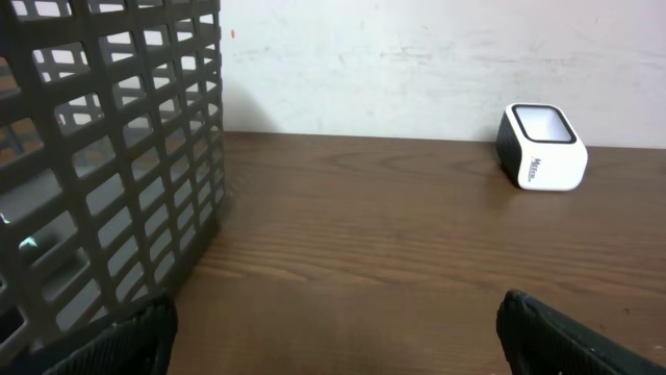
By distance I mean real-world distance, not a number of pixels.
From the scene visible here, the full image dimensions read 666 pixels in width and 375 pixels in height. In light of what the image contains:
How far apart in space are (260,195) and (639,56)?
0.61 m

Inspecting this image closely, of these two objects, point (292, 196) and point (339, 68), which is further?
point (339, 68)

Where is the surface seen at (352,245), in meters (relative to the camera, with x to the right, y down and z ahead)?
(0.018, 0.061, 0.362)

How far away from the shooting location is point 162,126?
22.9 cm

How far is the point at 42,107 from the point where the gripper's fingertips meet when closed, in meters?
0.14

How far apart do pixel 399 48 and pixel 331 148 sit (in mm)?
188

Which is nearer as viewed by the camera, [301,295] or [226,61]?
[301,295]

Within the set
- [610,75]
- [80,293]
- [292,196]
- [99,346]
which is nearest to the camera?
[99,346]

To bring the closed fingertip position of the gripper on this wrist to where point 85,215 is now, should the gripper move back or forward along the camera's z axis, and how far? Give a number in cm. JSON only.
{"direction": "forward", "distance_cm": 7.6}

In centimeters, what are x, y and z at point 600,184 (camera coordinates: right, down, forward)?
(38.3, -0.5, 48.2)

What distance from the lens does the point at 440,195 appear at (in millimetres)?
449

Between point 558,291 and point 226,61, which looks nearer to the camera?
point 558,291

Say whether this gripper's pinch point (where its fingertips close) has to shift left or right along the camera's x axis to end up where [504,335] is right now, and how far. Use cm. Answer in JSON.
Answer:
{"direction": "right", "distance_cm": 4.8}

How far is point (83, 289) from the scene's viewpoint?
0.19 meters

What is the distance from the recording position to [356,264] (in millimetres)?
340

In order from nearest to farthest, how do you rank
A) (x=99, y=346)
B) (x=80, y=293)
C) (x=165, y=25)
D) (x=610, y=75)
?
1. (x=99, y=346)
2. (x=80, y=293)
3. (x=165, y=25)
4. (x=610, y=75)

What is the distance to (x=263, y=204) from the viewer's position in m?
0.42

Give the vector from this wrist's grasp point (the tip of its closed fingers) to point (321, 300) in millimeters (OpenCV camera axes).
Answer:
(-12, 66, 206)

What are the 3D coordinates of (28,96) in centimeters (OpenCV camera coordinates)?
(-12.1, -3.6, 13.1)

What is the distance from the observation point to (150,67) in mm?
205

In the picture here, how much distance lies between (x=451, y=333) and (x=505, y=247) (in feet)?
0.45

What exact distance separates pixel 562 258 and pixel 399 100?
33.6 centimetres

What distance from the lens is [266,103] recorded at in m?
0.58

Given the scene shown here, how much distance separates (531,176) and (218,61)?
41.0cm

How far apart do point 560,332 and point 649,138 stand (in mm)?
724

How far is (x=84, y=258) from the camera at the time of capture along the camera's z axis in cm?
18.6

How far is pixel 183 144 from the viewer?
260 mm
